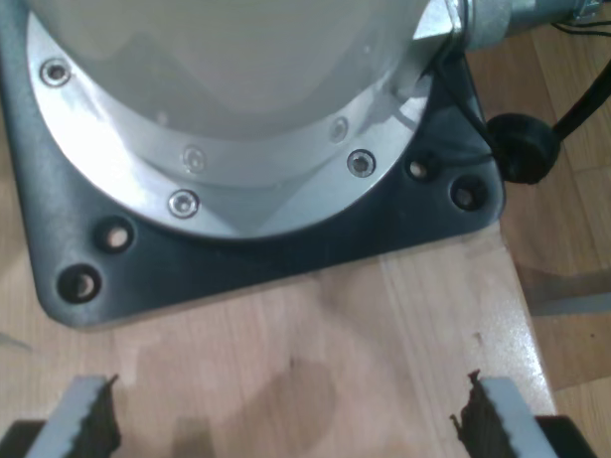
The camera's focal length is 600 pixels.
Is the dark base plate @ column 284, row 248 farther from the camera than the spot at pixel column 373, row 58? yes
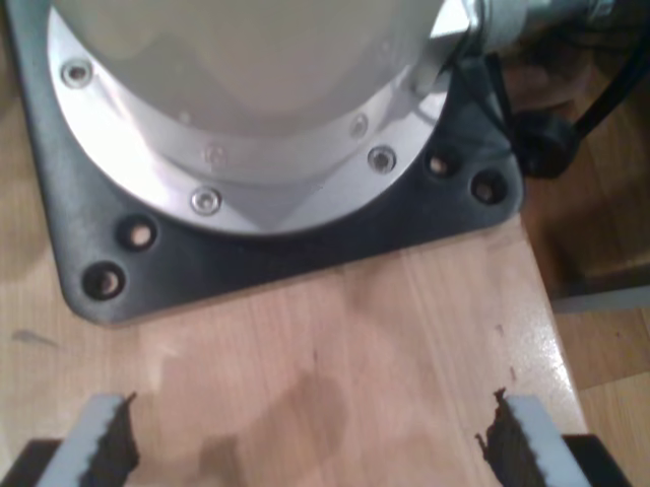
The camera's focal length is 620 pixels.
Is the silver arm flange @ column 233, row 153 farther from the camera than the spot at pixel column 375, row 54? yes
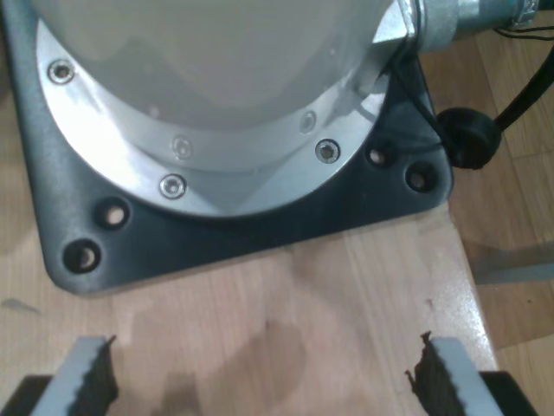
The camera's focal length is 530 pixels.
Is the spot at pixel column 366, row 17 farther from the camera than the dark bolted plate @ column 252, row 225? no
